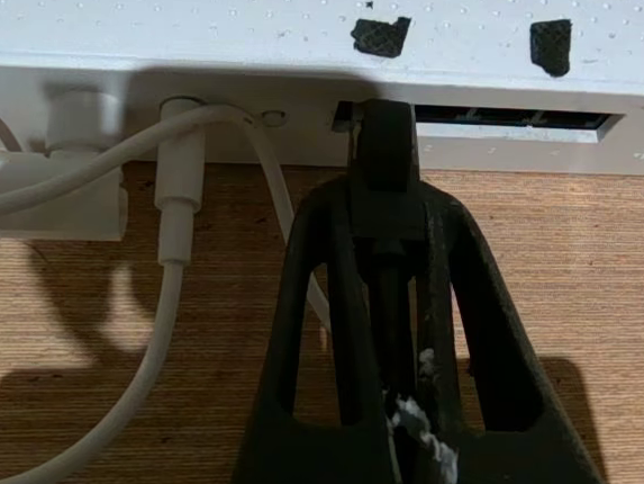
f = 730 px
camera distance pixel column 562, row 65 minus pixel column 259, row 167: -3 centimeters
